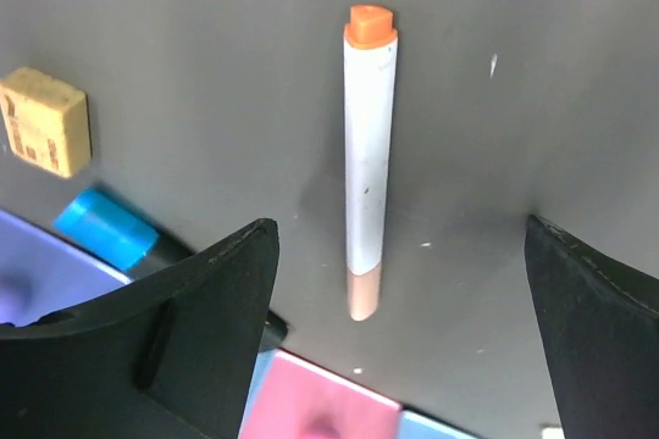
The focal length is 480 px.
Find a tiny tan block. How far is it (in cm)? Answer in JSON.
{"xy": [44, 111], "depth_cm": 14.8}
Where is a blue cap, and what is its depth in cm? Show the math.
Position in the image: (104, 227)
Opposite edges: (70, 205), (144, 254)
Size in pixels = sqrt((144 - 70)**2 + (254 - 205)**2) = 89 px
Actual size ~ 3.2 cm
Depth = focal length * actual size / size in pixels = 480 * 3.2 / 89 = 17.3 cm
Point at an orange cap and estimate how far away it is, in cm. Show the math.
Position in the image: (370, 29)
Opposite edges: (345, 27), (392, 27)
Size in pixels = 392 - 345 = 47 px
Actual size ~ 1.1 cm
Depth = focal length * actual size / size in pixels = 480 * 1.1 / 47 = 11.2 cm
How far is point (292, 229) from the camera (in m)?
0.176
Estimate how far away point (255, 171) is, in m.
0.160
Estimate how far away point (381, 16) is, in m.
0.111
